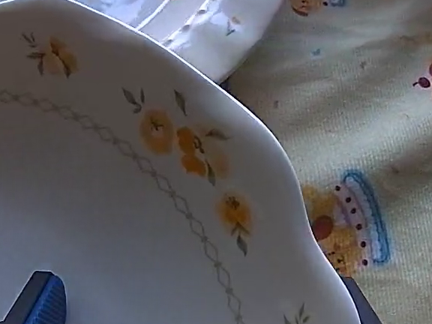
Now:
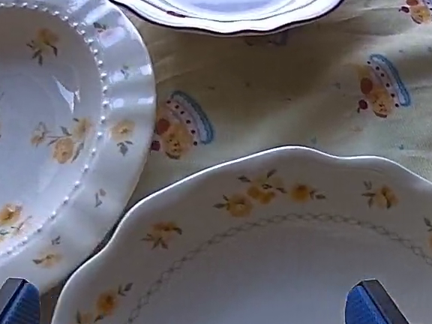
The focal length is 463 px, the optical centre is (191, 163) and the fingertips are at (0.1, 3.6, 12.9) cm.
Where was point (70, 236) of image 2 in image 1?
[195, 60]
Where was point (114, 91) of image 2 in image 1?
out of view
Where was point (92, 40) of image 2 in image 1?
out of view
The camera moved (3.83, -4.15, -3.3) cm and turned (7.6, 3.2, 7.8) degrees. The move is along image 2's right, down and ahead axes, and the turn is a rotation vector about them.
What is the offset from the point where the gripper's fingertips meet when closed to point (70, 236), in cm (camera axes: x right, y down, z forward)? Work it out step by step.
In image 1: (195, 60)
Lens distortion: small
Corrected for the turn = (195, 60) rotated by (-7.6, -3.2, -7.8) degrees = (160, 125)
Disparity in y = 125 - 236 = -111 px
Pixels from centre = 125 - 163 = -38 px
Depth = (focal length · move down - pixels from centre · move ahead) / disparity = (463 · (-4.15) - (-38) · (-3.3)) / (-111) = (-1921.45 - 125.4) / (-111) = -2046.85 / (-111) = 18.4 cm
Right of the camera = (x - centre x) · depth / focal length = (70 - 191) · 18.4 / 463 = -4.8 cm
Down from the camera = (y - centre y) · depth / focal length = (236 - 163) · 18.4 / 463 = 2.9 cm
Offset = (right, down, depth) - fingertips = (-4.8, 2.9, 18.4) - (0.1, 3.6, 12.9) = (-4.9, -0.7, 5.5) cm
Would the fingertips close on that exact spot? no
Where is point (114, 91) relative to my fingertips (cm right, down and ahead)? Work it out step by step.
In image 1: out of view, so can't triangulate
Depth by eye ≈ 21.3 cm
Right of the camera = (x - centre x) · depth / focal length = (114 - 191) · 21.3 / 463 = -3.5 cm
Down from the camera = (y - centre y) · depth / focal length = (91 - 163) · 21.3 / 463 = -3.3 cm
Offset = (right, down, depth) - fingertips = (-3.5, -3.3, 21.3) - (0.1, 3.6, 12.9) = (-3.6, -6.9, 8.4) cm
Would the fingertips close on that exact spot? no
